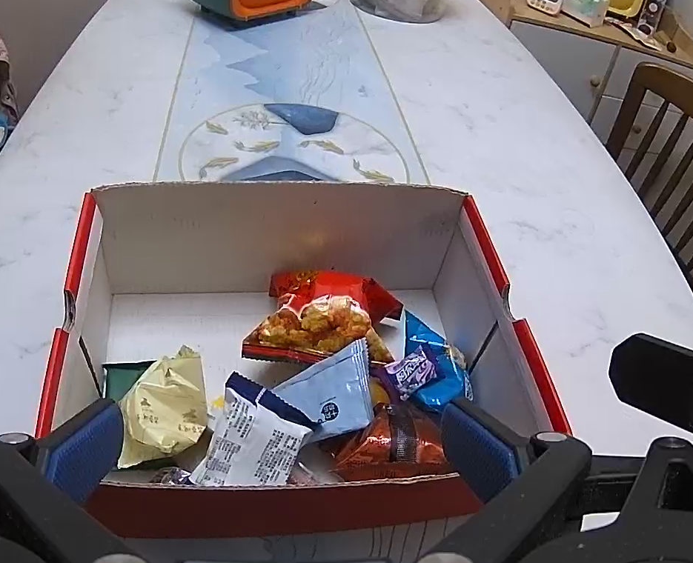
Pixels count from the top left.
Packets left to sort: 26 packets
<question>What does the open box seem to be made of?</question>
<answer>It seems to be made of cardboard.</answer>
<question>Let me know the depth of the pale yellow packet at (166, 406). Measure in centimeters. Roughly is fine. Say it as you would aloud.</question>
<answer>Thirty-two centimetres</answer>
<question>Out of the long marble-patterned table at (475, 112) and the red-and-white cardboard box at (451, 253), which one is the farther away?</question>
<answer>The long marble-patterned table</answer>
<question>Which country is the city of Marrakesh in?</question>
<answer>Morocco</answer>
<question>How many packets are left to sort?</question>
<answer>26 packets</answer>
<question>The dark red foil packet at (389, 434) from the red-and-white cardboard box at (451, 253), distance, in centimeters? Roughly is fine. Say it as you would aloud.</question>
<answer>Nineteen centimetres</answer>
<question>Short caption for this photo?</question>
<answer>Box of assorted snack packets on a table</answer>
<question>is the small purple sweet wrapper at (413, 370) closer than 30 centimetres to the camera
Write 1 for yes and 0 for no.</question>
<answer>0</answer>
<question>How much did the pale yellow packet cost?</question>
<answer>Can't tell from the photo</answer>
